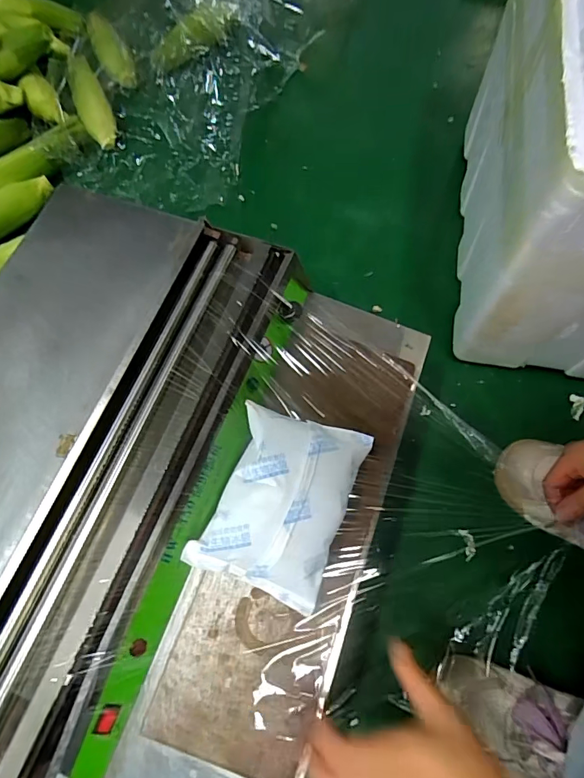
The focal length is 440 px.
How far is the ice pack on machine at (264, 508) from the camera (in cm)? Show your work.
Opposite edges: (364, 433), (290, 609)
Real size ~ 16.3 cm
Size in the image = sqrt((364 - 290)**2 + (609 - 433)**2) = 191 px
Distance from the camera = focal length * real size / size in the image = 440 * 16.3 / 191 = 37.5 cm
